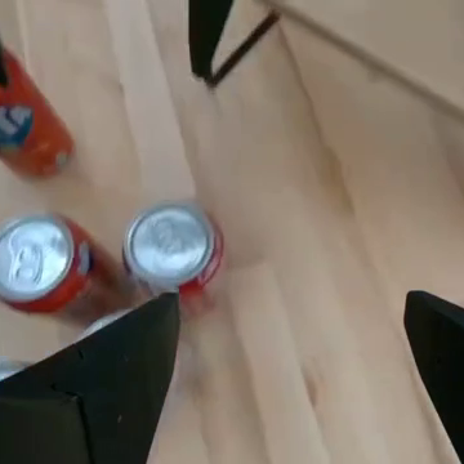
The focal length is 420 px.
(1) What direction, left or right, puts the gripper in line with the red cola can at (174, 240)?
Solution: left
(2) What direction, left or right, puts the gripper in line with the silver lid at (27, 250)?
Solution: left
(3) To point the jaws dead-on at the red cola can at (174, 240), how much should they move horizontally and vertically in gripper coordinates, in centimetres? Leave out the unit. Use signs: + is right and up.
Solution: (-6.4, -3.8)
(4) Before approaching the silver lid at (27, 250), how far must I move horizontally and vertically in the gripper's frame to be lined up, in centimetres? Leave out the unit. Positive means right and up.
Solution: (-15.2, -4.2)
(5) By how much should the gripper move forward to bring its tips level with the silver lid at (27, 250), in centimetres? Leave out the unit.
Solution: 13.8
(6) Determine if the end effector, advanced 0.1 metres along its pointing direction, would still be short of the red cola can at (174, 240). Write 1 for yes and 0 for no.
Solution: 1
